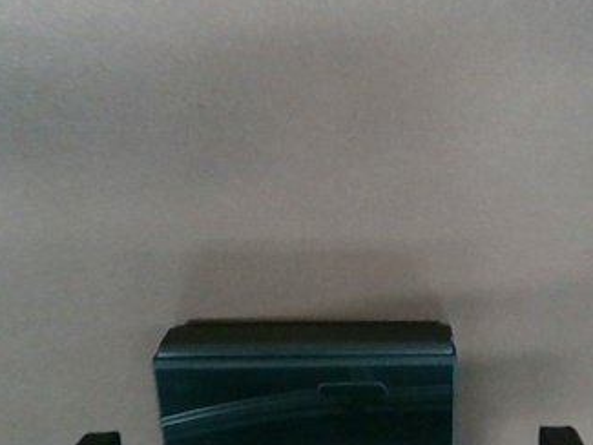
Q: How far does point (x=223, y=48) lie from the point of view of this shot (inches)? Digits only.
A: 6.3
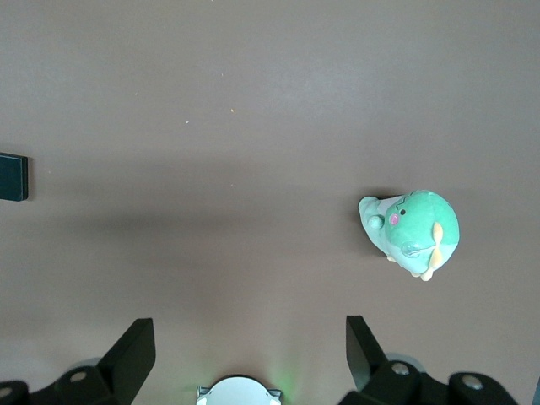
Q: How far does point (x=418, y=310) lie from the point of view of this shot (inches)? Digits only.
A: 26.7
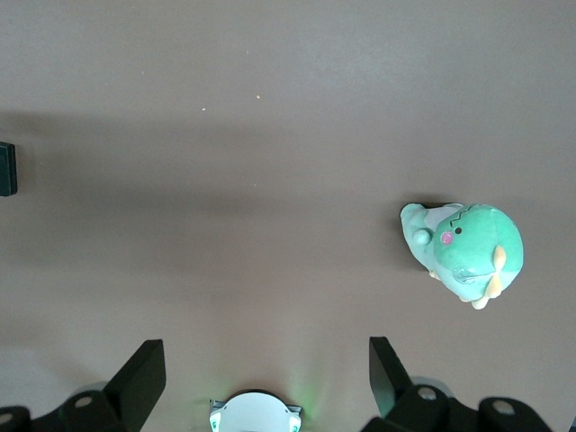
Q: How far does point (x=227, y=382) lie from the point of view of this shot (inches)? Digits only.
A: 27.3
